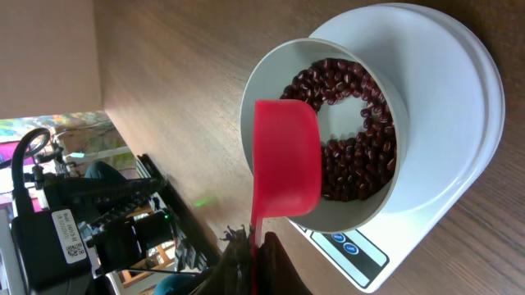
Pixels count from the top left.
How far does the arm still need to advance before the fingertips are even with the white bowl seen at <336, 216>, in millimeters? Around 71 millimeters forward.
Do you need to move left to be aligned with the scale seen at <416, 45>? No
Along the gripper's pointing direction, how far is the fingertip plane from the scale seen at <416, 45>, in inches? 3.5 inches from the fingertips.
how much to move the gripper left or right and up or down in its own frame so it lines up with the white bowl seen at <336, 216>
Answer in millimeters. It's 51 millimeters right and 45 millimeters down.
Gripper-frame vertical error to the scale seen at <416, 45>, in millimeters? Move the gripper 61 millimeters up.
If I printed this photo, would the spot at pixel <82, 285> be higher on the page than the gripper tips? No.
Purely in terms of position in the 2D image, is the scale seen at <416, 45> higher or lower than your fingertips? The scale seen at <416, 45> is higher in the 2D image.
